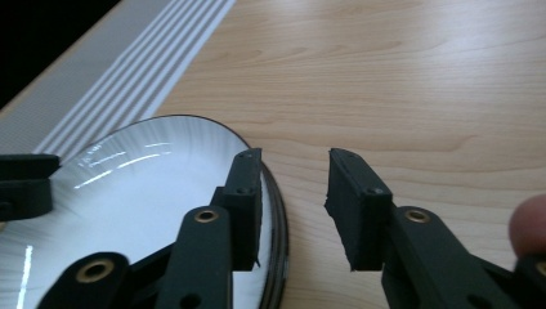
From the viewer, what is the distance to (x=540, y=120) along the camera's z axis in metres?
0.16

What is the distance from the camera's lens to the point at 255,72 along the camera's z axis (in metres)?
0.28

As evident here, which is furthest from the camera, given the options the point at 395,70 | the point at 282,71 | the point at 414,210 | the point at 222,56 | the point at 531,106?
the point at 222,56

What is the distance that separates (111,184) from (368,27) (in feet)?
0.84

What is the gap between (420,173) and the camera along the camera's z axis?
164 mm

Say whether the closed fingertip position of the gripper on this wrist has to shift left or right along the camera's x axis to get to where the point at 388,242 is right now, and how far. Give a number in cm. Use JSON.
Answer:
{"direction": "right", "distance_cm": 2.2}

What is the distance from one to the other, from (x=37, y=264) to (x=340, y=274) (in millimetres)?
188

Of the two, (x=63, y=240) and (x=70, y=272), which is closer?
(x=70, y=272)

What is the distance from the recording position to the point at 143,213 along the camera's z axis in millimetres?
190

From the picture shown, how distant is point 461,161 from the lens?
0.16 metres

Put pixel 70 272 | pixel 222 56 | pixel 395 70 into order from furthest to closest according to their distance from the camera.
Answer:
pixel 222 56 → pixel 395 70 → pixel 70 272

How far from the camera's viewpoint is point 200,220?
0.07 m

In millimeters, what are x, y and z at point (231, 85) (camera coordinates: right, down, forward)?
(-41, -67, 274)

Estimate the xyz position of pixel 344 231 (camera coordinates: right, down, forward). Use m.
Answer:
(0.022, 0.024, 0.087)

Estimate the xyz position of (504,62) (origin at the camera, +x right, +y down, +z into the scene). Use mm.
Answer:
(158, -63, 190)

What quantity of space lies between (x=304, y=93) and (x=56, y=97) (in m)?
0.37

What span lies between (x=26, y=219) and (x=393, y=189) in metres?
0.23

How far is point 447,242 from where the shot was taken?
0.200ft

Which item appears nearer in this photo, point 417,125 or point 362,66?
point 417,125

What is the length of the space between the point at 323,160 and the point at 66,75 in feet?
1.47

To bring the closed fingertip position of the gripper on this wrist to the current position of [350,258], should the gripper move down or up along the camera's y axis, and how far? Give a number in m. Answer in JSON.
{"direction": "down", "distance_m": 0.024}

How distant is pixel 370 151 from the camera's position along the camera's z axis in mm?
183

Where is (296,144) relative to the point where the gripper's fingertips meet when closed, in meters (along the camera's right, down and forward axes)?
(0.009, -0.013, 0.093)

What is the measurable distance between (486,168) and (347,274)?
0.10 meters

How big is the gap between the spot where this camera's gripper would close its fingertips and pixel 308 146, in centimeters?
9.1

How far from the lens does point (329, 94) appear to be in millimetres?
225

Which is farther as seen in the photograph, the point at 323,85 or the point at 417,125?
the point at 323,85
